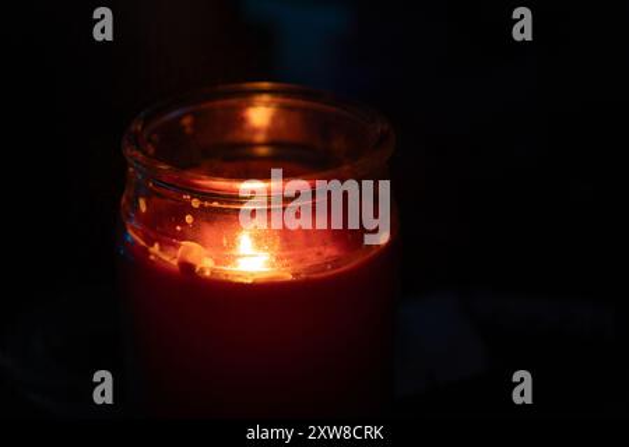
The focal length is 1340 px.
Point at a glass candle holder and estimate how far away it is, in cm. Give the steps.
Position in the image: (255, 277)
Endpoints: (229, 87), (277, 414)
Apparent span = sqrt((277 - 229)^2 + (414 - 87)^2) = 331 px
True span: about 8.9 cm
Distance = focal length * true span / apparent span = 1340 * 8.9 / 331 = 36.0 cm
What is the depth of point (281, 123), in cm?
40.0
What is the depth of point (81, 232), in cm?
47.7
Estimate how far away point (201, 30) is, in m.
0.45
